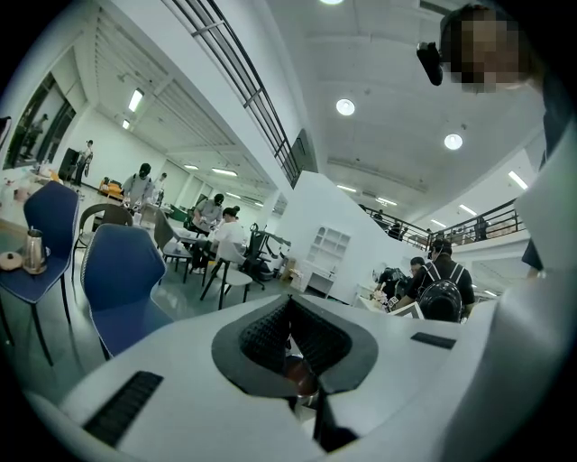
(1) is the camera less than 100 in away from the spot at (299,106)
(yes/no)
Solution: No.
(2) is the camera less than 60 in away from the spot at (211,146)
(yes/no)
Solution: No.
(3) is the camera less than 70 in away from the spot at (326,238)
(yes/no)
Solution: No.
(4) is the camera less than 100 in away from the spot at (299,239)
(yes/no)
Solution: No.
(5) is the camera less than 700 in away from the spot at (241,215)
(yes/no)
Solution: Yes.
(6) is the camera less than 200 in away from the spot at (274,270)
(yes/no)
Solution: Yes.
